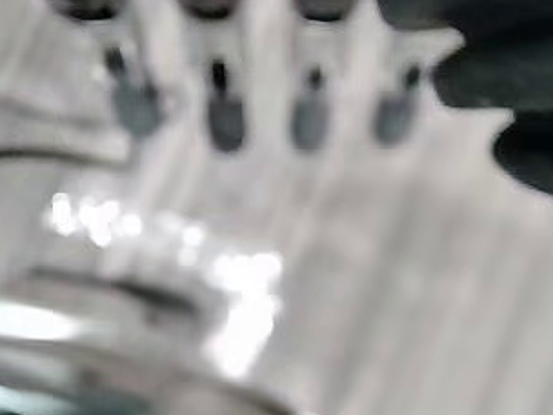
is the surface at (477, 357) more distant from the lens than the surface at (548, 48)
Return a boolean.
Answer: True
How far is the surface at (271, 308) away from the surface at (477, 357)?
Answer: About 10.5 in.
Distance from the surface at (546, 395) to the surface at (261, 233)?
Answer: About 16.5 in.
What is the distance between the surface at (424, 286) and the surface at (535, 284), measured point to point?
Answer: About 5.6 in.
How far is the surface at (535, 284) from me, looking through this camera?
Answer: About 27.3 in.
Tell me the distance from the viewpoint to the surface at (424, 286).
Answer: About 26.2 in.
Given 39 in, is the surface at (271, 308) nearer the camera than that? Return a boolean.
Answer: True
